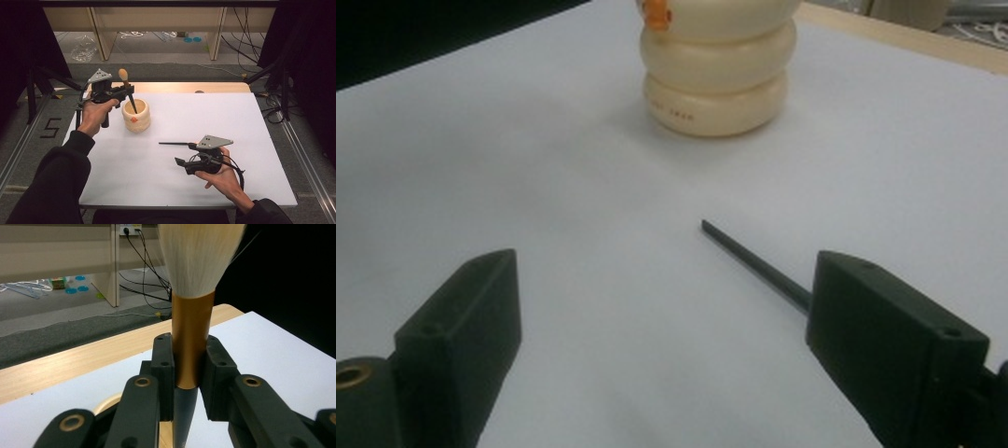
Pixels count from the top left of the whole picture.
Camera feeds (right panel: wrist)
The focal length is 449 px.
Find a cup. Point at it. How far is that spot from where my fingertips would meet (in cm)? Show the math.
Where the fingertips would meet: pixel (658, 272), depth: about 11.2 cm
Cup: pixel (717, 71), depth: about 26.8 cm
Forward = object depth - fingertip depth = 26.8 - 11.2 = 15.6 cm
Right of the fingertips: about 4.8 cm
Down from the fingertips: about -11.2 cm
Straight-line distance = sqrt(forward^2 + right^2 + down^2) = sqrt(15.6^2 + 4.8^2 + (-11.2)^2) = 19.8 cm
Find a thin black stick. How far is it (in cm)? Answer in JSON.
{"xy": [754, 266], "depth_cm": 22.7}
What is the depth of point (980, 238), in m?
0.227
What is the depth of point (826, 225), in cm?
24.4
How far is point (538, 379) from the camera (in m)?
0.198
